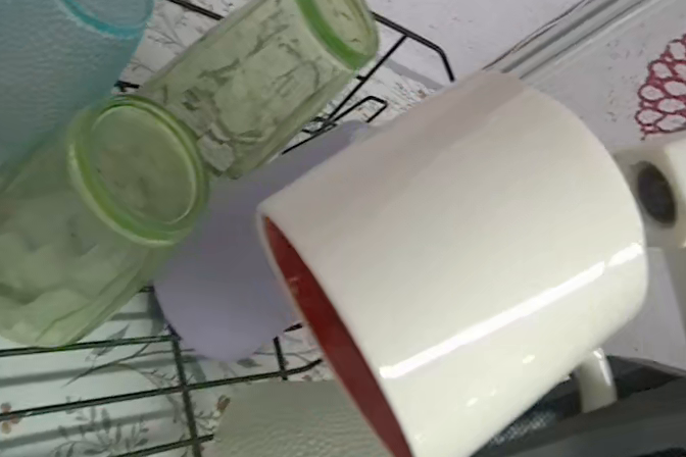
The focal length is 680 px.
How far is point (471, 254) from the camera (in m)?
0.164
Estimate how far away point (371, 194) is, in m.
0.171
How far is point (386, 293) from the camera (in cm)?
16.0
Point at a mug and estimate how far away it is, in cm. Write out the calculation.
Location: (456, 243)
Edge pixels: (380, 126), (554, 384)
Apparent size = √((554 − 380)² + (384 − 126)²) = 311 px
Physical size ≈ 7.8 cm
Depth = focal length × physical size ÷ apparent size = 680 × 7.8 ÷ 311 = 17.1 cm
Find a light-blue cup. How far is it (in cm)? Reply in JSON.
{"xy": [35, 48], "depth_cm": 28.5}
